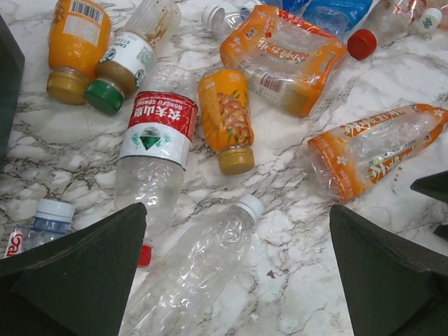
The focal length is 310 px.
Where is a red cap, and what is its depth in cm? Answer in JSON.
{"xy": [362, 43], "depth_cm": 45.0}
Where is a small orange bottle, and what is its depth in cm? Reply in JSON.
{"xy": [80, 29], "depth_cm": 34.9}
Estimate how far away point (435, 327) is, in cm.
6.5
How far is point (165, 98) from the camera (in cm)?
33.7
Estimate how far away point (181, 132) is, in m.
0.331
